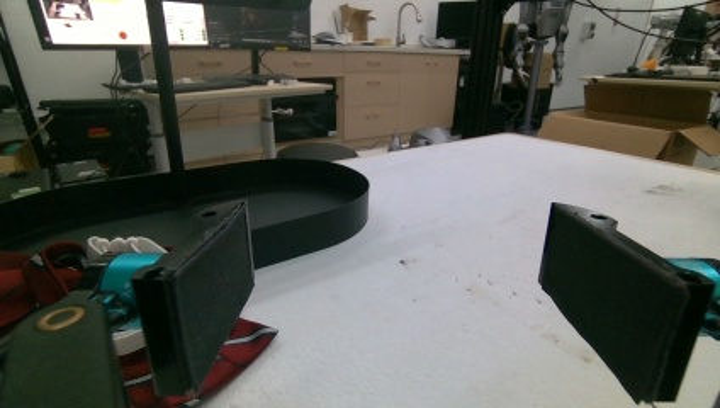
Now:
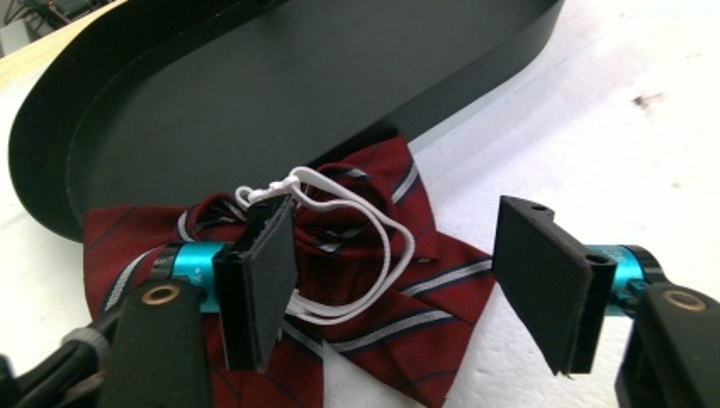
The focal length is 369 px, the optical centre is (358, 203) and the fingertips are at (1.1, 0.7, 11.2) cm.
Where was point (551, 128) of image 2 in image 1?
[343, 271]
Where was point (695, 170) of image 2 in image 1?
[427, 294]
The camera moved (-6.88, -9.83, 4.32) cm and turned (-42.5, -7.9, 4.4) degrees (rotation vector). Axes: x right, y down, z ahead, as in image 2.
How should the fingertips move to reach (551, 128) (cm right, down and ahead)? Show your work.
Same point in image 1: (343, 271)
Lens distortion: small
Without the rotation = (343, 271) rotated by (42.5, 7.9, -4.4) degrees = (392, -30)
Disparity in x = 392 − 551 = -159 px
Pixels from centre = 392 − 358 = 34 px
Depth = (focal length × move right − pixels from centre × move ahead) ÷ disparity = (369 × (-6.88) − 34 × 4.32) ÷ (-159) = (-2538.72 − 146.88) ÷ (-159) = -2685.6 ÷ (-159) = 16.9 cm
Right of the camera = (x − centre x) × depth ÷ focal length = (551 − 358) × 16.9 ÷ 369 = 8.8 cm
Down from the camera = (y − centre y) × depth ÷ focal length = (128 − 203) × 16.9 ÷ 369 = -3.4 cm
Offset = (right, down, depth) − fingertips = (8.8, -3.4, 16.9) − (1.1, 0.7, 11.2) = (7.7, -4.1, 5.7) cm
Between the fingers? no
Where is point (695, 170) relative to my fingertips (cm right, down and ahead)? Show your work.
Same point in image 1: (427, 294)
Lens distortion: small
Without the rotation = (427, 294) rotated by (42.5, 7.9, -4.4) degrees = (491, -10)
Disparity in x = 491 − 695 = -204 px
Pixels from centre = 491 − 358 = 133 px
Depth = (focal length × move right − pixels from centre × move ahead) ÷ disparity = (369 × (-6.88) − 133 × 4.32) ÷ (-204) = (-2538.72 − 574.56) ÷ (-204) = -3113.28 ÷ (-204) = 15.3 cm
Right of the camera = (x − centre x) × depth ÷ focal length = (695 − 358) × 15.3 ÷ 369 = 14.0 cm
Down from the camera = (y − centre y) × depth ÷ focal length = (170 − 203) × 15.3 ÷ 369 = -1.4 cm
Offset = (right, down, depth) − fingertips = (14.0, -1.4, 15.3) − (1.1, 0.7, 11.2) = (12.9, -2.1, 4.1) cm
Between the fingers? no
